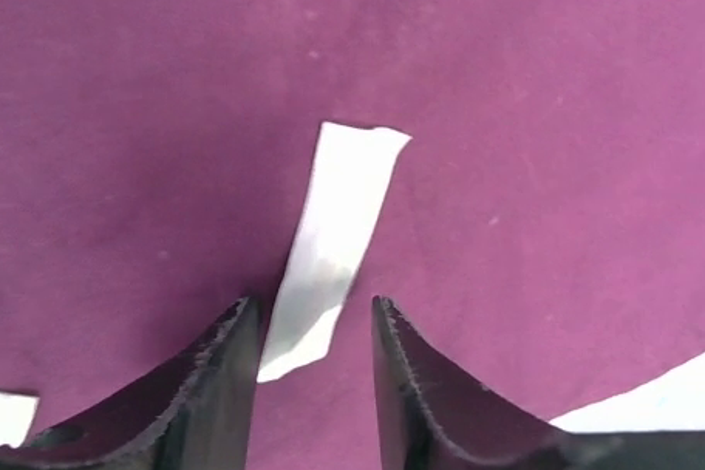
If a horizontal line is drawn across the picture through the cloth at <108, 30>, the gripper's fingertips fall below it.
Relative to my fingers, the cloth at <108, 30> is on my left.
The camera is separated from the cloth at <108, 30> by 4 inches.
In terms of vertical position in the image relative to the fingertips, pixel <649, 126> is further up.
